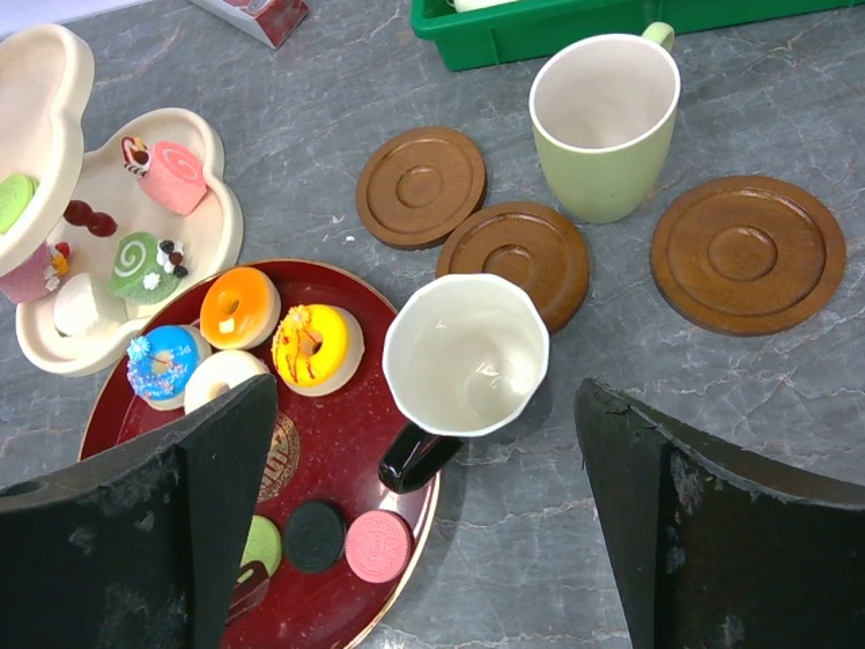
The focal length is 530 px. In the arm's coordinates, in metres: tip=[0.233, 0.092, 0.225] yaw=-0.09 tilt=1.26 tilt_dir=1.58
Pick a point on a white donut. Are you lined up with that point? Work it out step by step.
White donut: pixel (230, 368)
Where the gripper would land if lowered vertically: (526, 466)
Gap right in the image ≈ -0.209 m
Gap up in the image ≈ 0.077 m
Image right, in the arm's axes = (cos(yaw), sin(yaw)) = (cos(-0.09), sin(-0.09)) = (0.996, -0.090)
Image up, in the arm's axes = (-sin(yaw), cos(yaw)) = (0.090, 0.996)
Move = gap right × image right + gap up × image up = -0.209 × (0.996, -0.090) + 0.077 × (0.090, 0.996) = (-0.201, 0.096) m
New position = tip + move = (0.233, 0.092) + (-0.201, 0.096) = (0.032, 0.188) m
Distance to move = √((-0.201)² + 0.096²) = 0.223 m
Lined up (within 0.02 m)? 0.223 ≥ 0.02, so no
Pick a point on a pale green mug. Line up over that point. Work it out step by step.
Pale green mug: pixel (604, 95)
Where the gripper would land if lowered vertically: (526, 466)
Gap right in the image ≈ 0.077 m
Gap up in the image ≈ 0.222 m
Image right, in the arm's axes = (cos(yaw), sin(yaw)) = (cos(-0.09), sin(-0.09)) = (0.996, -0.090)
Image up, in the arm's axes = (-sin(yaw), cos(yaw)) = (0.090, 0.996)
Move = gap right × image right + gap up × image up = 0.077 × (0.996, -0.090) + 0.222 × (0.090, 0.996) = (0.097, 0.214) m
New position = tip + move = (0.233, 0.092) + (0.097, 0.214) = (0.330, 0.306) m
Distance to move = √(0.097² + 0.214²) = 0.235 m
Lined up to begin with (within 0.02 m)? 0.235 ≥ 0.02, so no
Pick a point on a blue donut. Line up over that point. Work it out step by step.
Blue donut: pixel (169, 341)
Where the gripper would land if lowered vertically: (526, 466)
Gap right in the image ≈ -0.268 m
Gap up in the image ≈ 0.104 m
Image right, in the arm's axes = (cos(yaw), sin(yaw)) = (cos(-0.09), sin(-0.09)) = (0.996, -0.090)
Image up, in the arm's axes = (-sin(yaw), cos(yaw)) = (0.090, 0.996)
Move = gap right × image right + gap up × image up = -0.268 × (0.996, -0.090) + 0.104 × (0.090, 0.996) = (-0.258, 0.128) m
New position = tip + move = (0.233, 0.092) + (-0.258, 0.128) = (-0.025, 0.220) m
Distance to move = √((-0.258)² + 0.128²) = 0.288 m
Lined up to begin with (within 0.02 m)? 0.288 ≥ 0.02, so no
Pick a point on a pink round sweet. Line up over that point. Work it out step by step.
Pink round sweet: pixel (380, 534)
Where the gripper would land if lowered vertically: (526, 466)
Gap right in the image ≈ -0.096 m
Gap up in the image ≈ -0.040 m
Image right, in the arm's axes = (cos(yaw), sin(yaw)) = (cos(-0.09), sin(-0.09)) = (0.996, -0.090)
Image up, in the arm's axes = (-sin(yaw), cos(yaw)) = (0.090, 0.996)
Move = gap right × image right + gap up × image up = -0.096 × (0.996, -0.090) + (-0.040) × (0.090, 0.996) = (-0.099, -0.031) m
New position = tip + move = (0.233, 0.092) + (-0.099, -0.031) = (0.134, 0.061) m
Distance to move = √((-0.099)² + (-0.031)²) = 0.104 m
Lined up to begin with (within 0.02 m)? 0.104 ≥ 0.02, so no
